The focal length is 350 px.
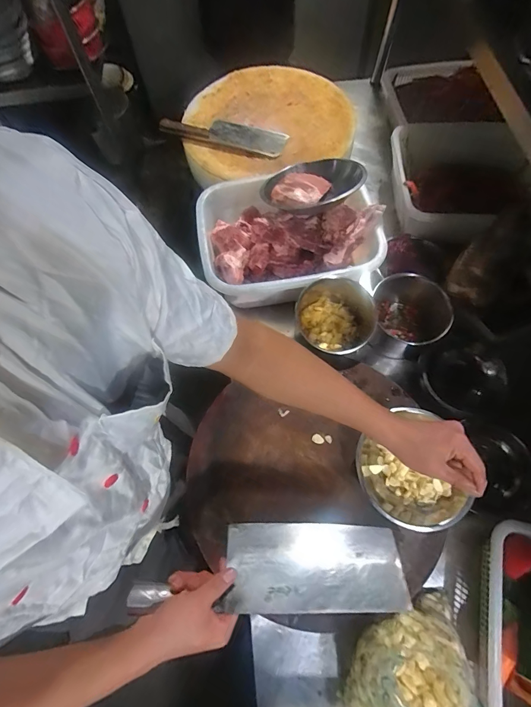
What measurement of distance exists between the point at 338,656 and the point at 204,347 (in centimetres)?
54.3

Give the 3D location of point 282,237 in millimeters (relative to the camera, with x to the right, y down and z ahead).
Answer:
(34, -232, 704)

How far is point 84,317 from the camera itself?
0.797ft

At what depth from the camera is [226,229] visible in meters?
0.764

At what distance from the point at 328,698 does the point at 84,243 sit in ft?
2.327

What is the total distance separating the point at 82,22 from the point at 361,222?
1553 millimetres

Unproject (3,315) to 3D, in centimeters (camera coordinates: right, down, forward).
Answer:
(-15.1, -2.2, 20.2)

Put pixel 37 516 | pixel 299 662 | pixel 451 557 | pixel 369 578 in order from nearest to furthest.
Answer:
1. pixel 37 516
2. pixel 369 578
3. pixel 299 662
4. pixel 451 557

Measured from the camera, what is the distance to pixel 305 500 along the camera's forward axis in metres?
0.577

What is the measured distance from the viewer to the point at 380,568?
451mm

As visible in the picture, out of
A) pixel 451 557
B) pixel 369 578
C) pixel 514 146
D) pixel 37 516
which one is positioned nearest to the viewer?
pixel 37 516

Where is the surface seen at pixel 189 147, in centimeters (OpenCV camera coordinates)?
(-19.6, -53.0, 90.4)

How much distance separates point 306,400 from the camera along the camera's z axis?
1.541 ft

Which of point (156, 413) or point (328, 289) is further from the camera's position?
point (328, 289)

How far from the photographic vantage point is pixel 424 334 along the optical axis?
0.749m

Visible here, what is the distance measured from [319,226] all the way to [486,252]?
314mm

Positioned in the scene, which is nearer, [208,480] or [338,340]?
[208,480]

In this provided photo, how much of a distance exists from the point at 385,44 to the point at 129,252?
1235 mm

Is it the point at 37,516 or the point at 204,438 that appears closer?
the point at 37,516

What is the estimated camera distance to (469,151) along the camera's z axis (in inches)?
31.60

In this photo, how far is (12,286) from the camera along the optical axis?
206 mm

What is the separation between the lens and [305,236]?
732mm

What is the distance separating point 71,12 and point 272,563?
1.984 metres
